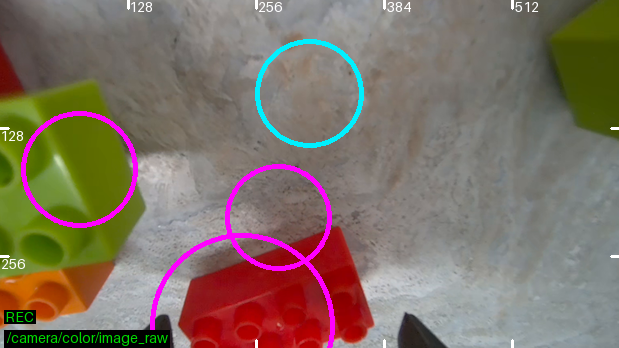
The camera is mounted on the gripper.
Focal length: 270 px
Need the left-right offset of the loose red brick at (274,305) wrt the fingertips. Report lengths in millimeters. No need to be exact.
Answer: left by 3 millimetres
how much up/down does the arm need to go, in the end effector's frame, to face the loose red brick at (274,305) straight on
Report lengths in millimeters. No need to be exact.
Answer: up by 9 millimetres
